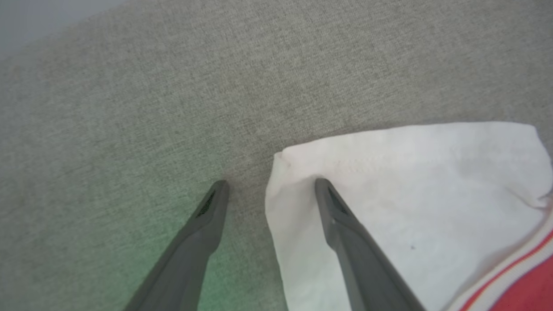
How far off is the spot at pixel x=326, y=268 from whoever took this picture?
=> ~10.9 cm
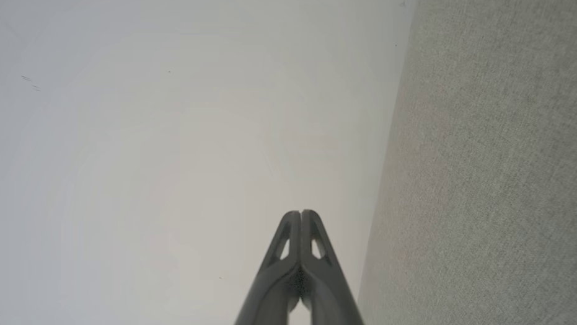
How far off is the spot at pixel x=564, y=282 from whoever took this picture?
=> ~13.3 cm
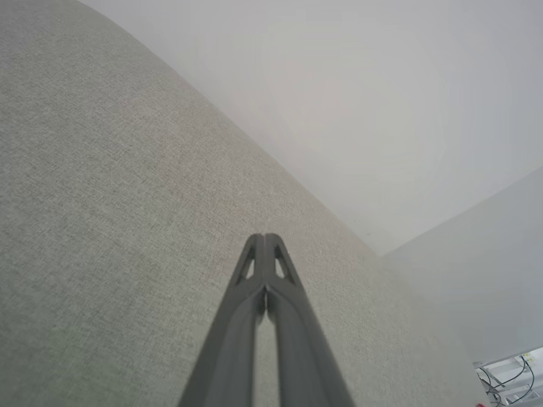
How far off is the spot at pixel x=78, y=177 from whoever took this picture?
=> ~18.9 cm
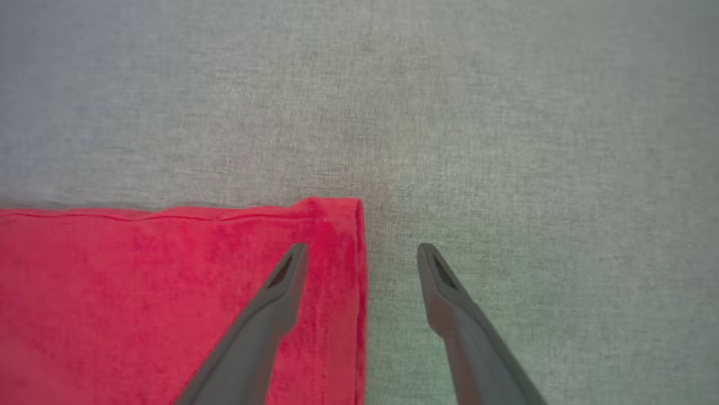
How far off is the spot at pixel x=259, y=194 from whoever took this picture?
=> ~13.3 cm
